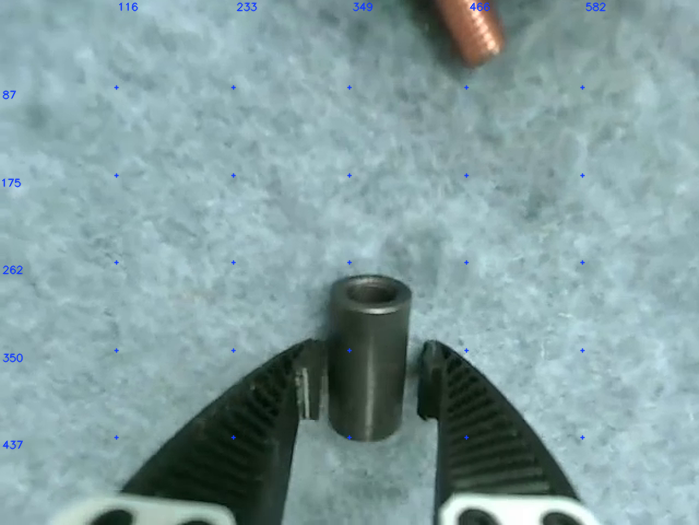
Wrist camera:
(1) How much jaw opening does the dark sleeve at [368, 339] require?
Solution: 1.7 cm, roughly.
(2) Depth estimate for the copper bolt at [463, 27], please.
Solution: Approximately 8.8 cm.
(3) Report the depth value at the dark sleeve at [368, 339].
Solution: Estimated at 10.1 cm.
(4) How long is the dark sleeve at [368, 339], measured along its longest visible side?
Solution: Looks like 3.8 cm.
